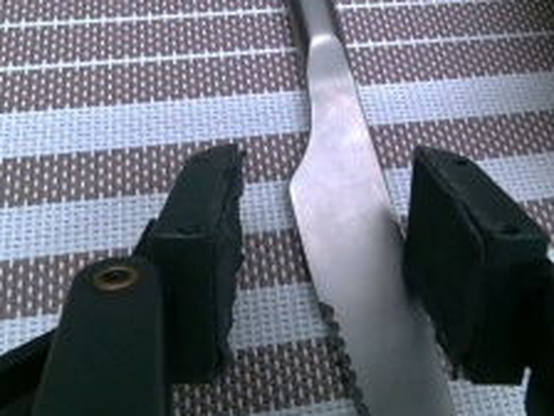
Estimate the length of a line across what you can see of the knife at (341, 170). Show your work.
Physical span ≈ 2.0 cm
Edge pixels: (291, 186), (376, 160)
Span in pixels = √((376 − 291)² + (186 − 160)²) = 89 px
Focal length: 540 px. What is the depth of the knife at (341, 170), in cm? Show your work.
Distance = focal length × physical span / span in pixels = 540 × 2.0 / 89 = 12.1 cm
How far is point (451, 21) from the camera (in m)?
0.14
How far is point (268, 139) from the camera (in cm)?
12.2
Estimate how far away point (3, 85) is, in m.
0.12
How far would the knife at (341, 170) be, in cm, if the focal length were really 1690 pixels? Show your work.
Distance = focal length × physical span / span in pixels = 1690 × 2.0 / 89 = 38.0 cm
